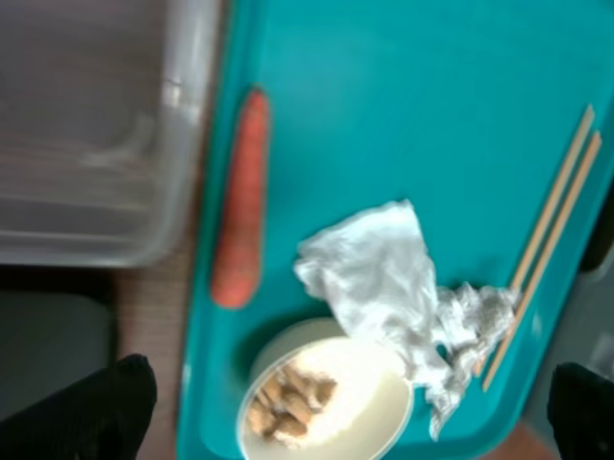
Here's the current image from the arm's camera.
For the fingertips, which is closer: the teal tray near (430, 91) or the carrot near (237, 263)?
The carrot — that one's closer.
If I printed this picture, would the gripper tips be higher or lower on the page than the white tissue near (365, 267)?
In the picture, the gripper tips appear lower than the white tissue near (365, 267).
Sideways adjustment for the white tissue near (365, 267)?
That's 0.8 centimetres right.
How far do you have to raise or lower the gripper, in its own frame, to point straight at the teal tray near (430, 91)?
Move 3.5 centimetres up.
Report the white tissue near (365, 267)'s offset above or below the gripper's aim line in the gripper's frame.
You'd move 6.1 centimetres down.
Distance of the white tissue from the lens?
Depth: 25.6 centimetres.
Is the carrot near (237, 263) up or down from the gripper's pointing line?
You'd move down.
